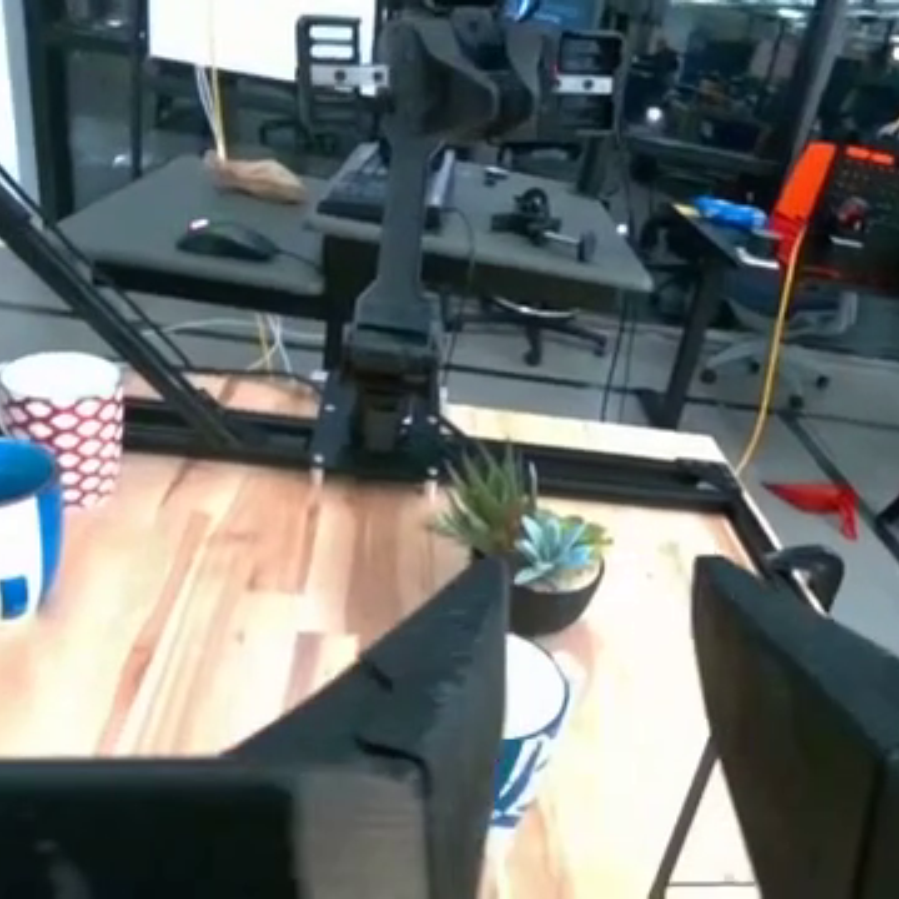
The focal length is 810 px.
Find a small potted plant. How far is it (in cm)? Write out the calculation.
Position in the image: (560, 540)
Endpoints: (548, 632), (566, 519)
Size in the image = sqrt((566 - 548)^2 + (632 - 519)^2) = 114 px
Actual size: about 8.8 cm
Depth = focal length * actual size / size in the image = 810 * 8.8 / 114 = 62.5 cm
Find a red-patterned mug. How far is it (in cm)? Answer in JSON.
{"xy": [51, 390], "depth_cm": 59.8}
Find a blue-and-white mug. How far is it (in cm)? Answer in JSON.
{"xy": [11, 535], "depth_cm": 48.2}
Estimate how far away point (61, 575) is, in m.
0.580
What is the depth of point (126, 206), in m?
1.152
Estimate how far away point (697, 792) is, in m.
0.379
